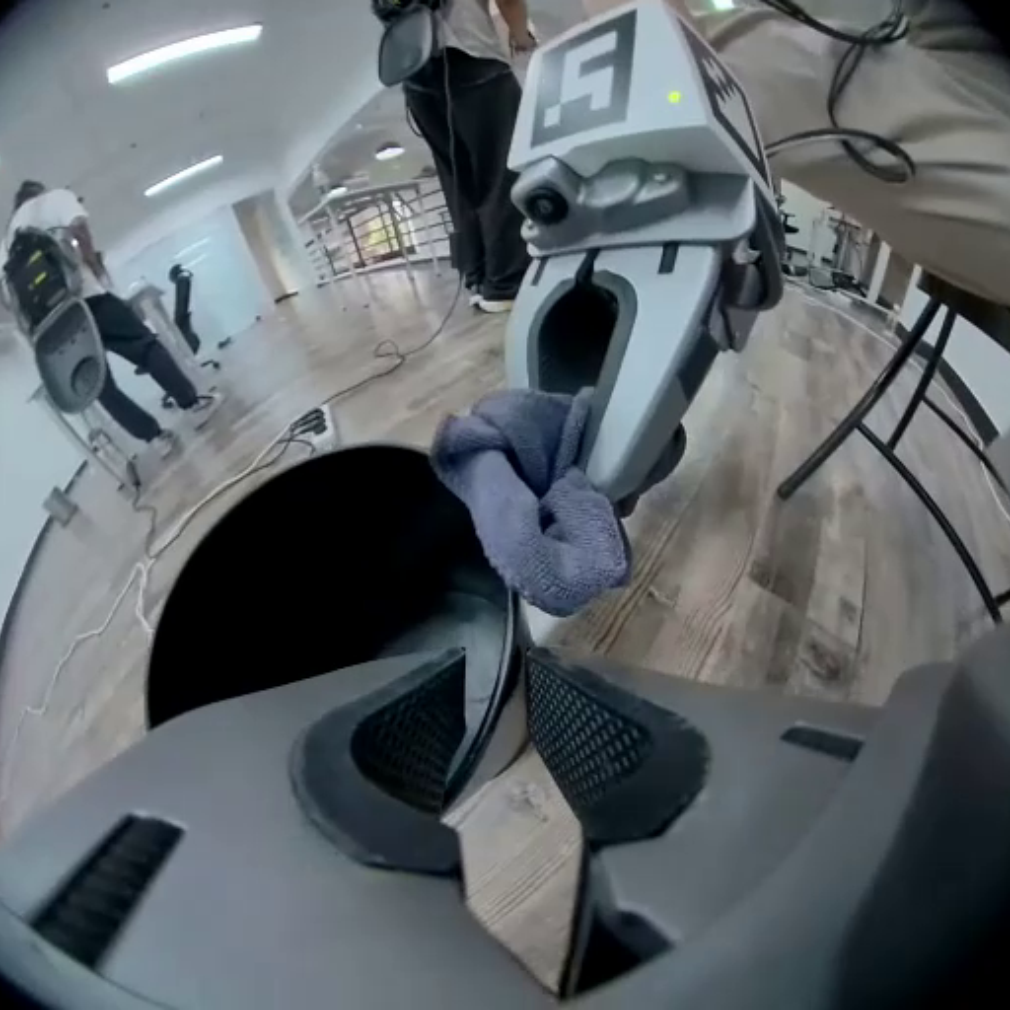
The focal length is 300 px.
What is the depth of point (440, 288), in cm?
154.5
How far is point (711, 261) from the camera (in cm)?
6.5
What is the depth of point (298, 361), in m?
1.23
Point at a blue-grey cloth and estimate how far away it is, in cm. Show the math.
Position in the image: (555, 537)
Edge pixels: (501, 391), (559, 615)
Span in pixels = √((559 − 501)² + (615 − 391)²) = 231 px
True span ≈ 7.7 cm
Depth = focal length × true span / span in pixels = 300 × 7.7 / 231 = 10.0 cm
